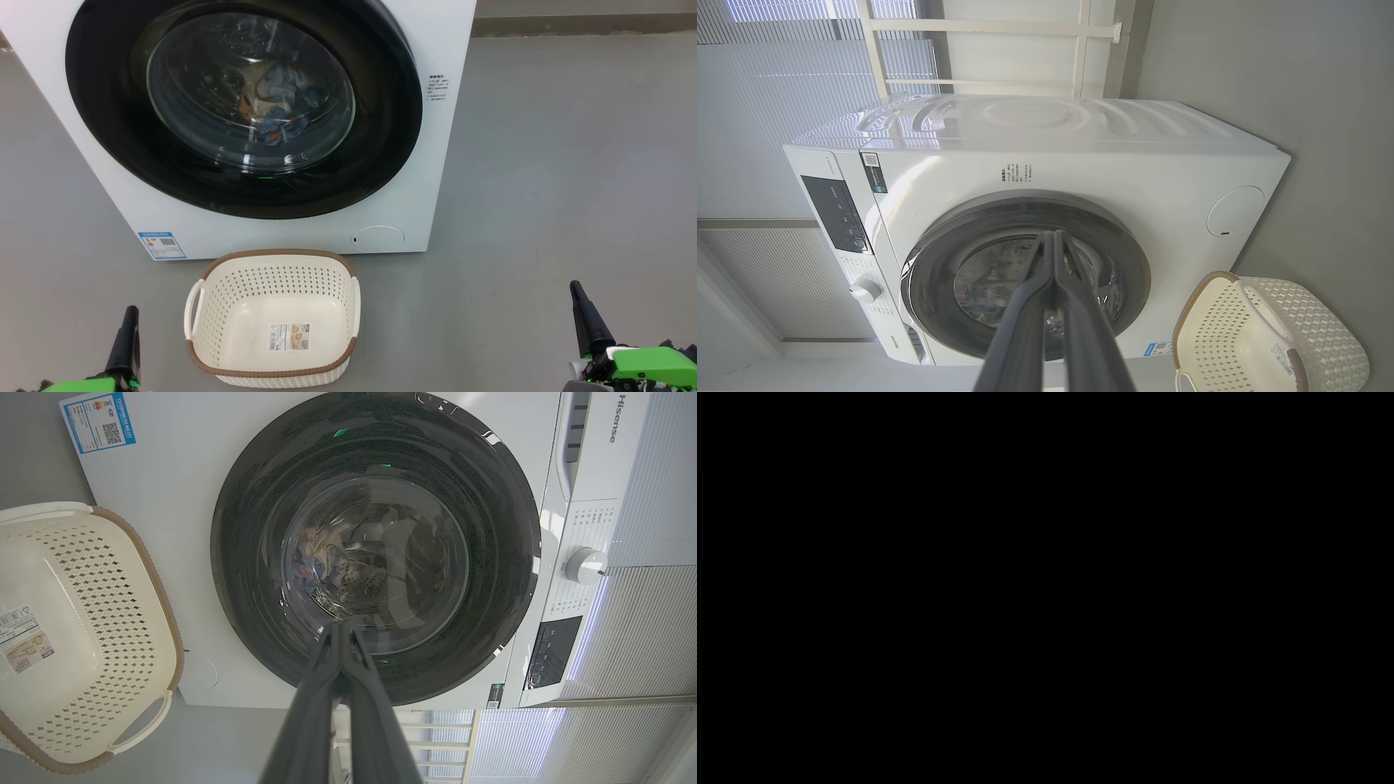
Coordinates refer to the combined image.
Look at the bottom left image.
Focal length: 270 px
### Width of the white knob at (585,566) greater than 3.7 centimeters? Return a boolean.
true

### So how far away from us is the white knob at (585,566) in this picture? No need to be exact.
14 inches

